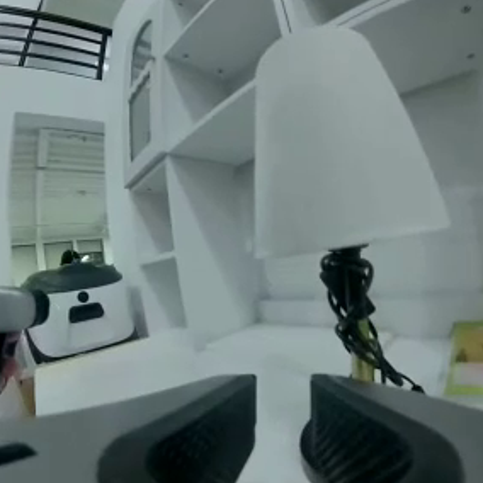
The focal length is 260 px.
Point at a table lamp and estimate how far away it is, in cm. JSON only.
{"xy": [344, 177], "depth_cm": 14.1}
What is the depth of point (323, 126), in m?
0.15
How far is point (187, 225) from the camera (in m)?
0.62
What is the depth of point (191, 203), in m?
0.63
